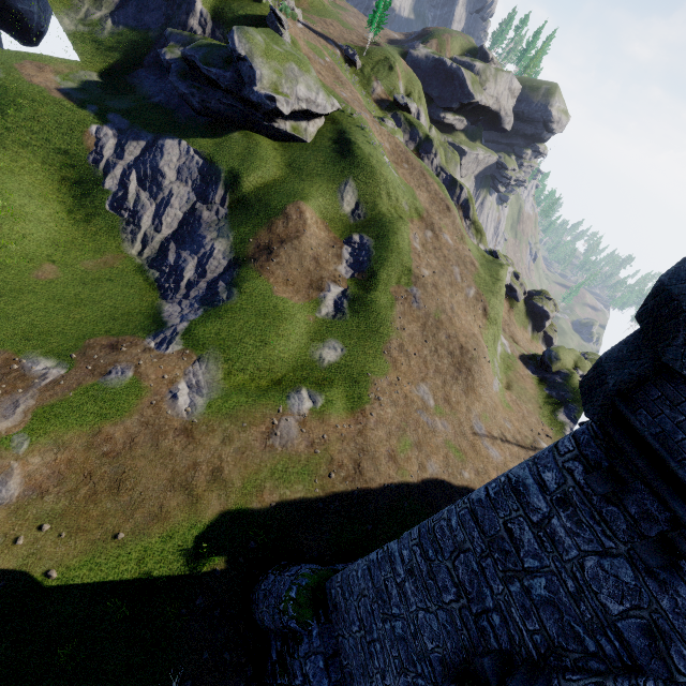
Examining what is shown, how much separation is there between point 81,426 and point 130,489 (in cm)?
421

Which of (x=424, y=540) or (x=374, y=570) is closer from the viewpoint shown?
(x=424, y=540)

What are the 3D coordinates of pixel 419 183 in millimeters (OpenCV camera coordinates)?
(9664, -20071, 43250)

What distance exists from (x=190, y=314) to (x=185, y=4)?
1526 inches

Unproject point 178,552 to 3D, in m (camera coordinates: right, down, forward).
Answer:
(-7.01, 8.93, 14.61)

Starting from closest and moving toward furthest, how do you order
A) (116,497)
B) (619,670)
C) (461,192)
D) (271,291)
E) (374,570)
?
1. (619,670)
2. (374,570)
3. (116,497)
4. (271,291)
5. (461,192)

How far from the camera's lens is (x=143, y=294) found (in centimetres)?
2708

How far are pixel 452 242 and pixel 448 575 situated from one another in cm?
3741

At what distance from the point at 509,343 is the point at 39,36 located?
202ft

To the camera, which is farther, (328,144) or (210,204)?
(328,144)

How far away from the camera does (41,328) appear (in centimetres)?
2177

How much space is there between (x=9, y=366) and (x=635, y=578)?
86.9 feet

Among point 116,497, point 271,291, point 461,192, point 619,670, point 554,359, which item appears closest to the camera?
point 619,670

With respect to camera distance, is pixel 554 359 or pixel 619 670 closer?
pixel 619 670

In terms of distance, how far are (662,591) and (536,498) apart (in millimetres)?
1916

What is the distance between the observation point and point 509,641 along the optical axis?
6625 millimetres

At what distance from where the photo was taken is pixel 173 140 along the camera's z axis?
32062 mm

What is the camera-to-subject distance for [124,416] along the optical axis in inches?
699

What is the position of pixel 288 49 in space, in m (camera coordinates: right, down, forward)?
(-5.41, -29.27, 34.25)

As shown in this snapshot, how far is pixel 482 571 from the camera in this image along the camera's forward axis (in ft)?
23.8

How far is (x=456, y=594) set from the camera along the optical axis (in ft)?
25.6

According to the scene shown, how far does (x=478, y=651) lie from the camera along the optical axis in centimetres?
718

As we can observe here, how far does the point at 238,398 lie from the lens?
2059 centimetres
